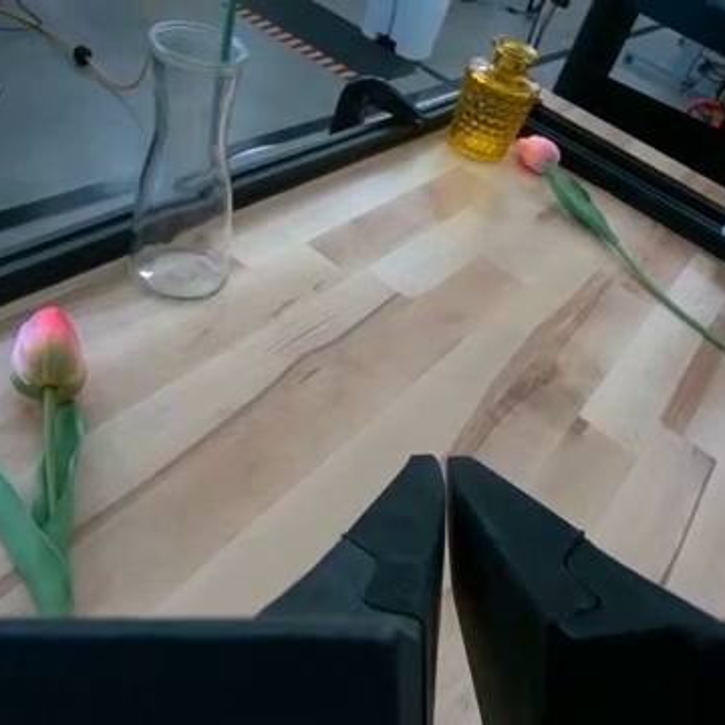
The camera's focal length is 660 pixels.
Q: how far do I still have to push forward to be even with the pink tulip at (47, 359)
Options: 64.0cm | 34.3cm | 18.3cm
A: 18.3cm
Q: Is the tool tip left of the pink tulip at (47, 359)?
Options: No | Yes
A: No
